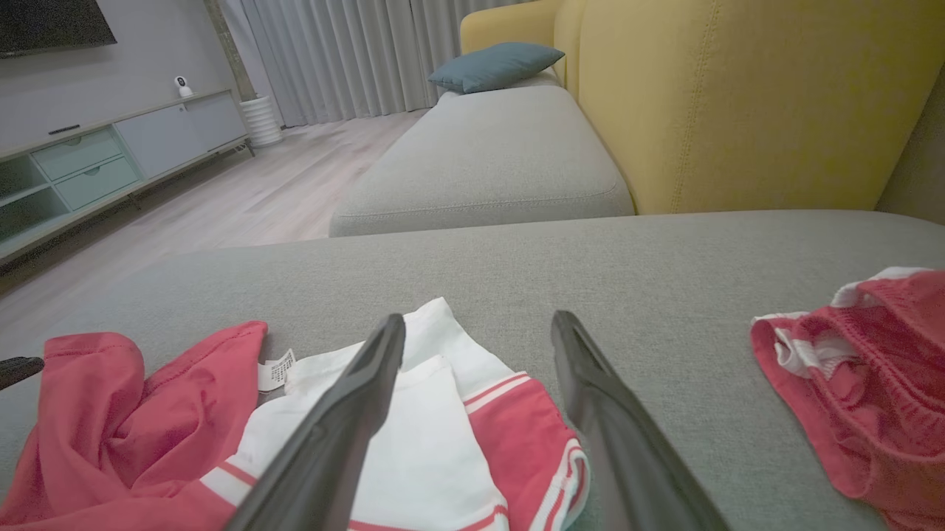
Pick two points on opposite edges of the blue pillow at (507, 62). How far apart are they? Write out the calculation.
Real size ~ 53.0 cm
Opposite edges: (438, 85), (555, 48)
Apparent size = sqrt((555 - 438)**2 + (85 - 48)**2) = 123 px
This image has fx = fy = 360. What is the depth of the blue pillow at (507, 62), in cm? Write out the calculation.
Distance = focal length * real size / apparent size = 360 * 53.0 / 123 = 155.1 cm
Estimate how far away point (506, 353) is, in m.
0.257
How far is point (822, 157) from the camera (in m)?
0.443
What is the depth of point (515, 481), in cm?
17.6
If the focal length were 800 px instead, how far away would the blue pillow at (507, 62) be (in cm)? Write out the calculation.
Distance = focal length * real size / apparent size = 800 * 53.0 / 123 = 344.7 cm
